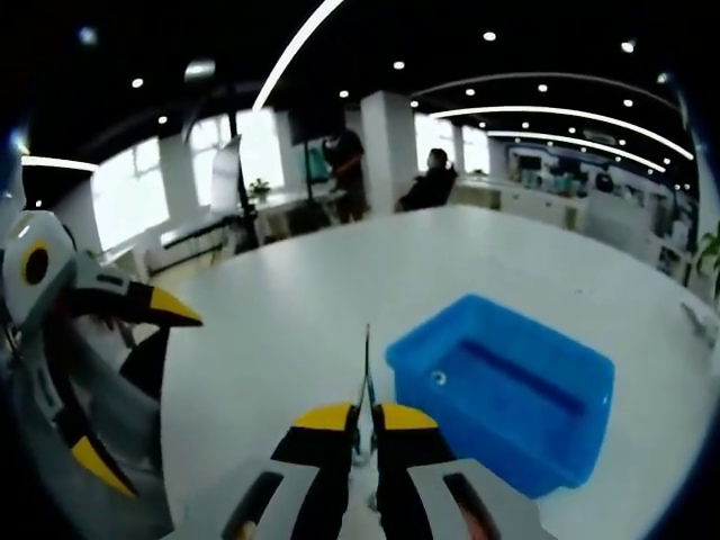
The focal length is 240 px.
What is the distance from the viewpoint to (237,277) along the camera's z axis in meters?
0.464

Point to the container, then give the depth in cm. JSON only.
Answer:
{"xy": [506, 384], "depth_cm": 17.7}

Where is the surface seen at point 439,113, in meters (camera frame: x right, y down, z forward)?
(1.698, -3.896, 4.113)

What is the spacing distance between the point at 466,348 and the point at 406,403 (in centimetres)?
9.4

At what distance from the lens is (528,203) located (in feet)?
6.564

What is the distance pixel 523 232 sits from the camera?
2.011ft

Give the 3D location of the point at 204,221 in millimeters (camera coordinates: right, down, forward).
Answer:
(-540, -222, 655)

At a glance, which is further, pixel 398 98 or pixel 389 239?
pixel 398 98

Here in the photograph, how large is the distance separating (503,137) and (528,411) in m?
6.548

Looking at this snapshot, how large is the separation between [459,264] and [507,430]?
331 mm

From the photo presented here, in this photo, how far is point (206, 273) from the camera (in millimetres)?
513

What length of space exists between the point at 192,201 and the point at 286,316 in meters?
4.315

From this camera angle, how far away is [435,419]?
0.147 m

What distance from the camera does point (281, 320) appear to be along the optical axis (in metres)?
0.310

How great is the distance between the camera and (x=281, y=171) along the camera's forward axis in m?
3.830

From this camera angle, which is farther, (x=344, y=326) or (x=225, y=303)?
(x=225, y=303)

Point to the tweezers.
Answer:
(368,365)

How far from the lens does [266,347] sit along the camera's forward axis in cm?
25.9
